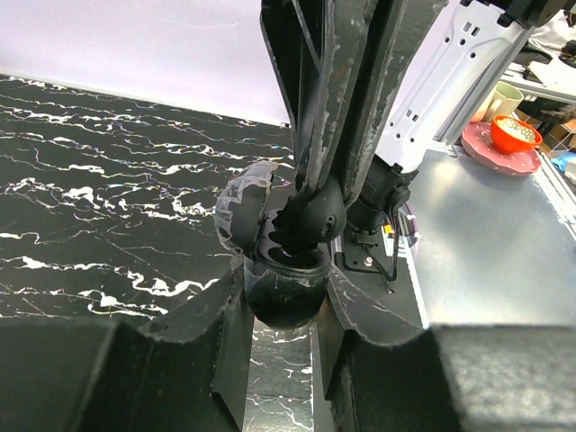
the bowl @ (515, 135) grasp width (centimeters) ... 10
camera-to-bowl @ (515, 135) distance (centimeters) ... 78
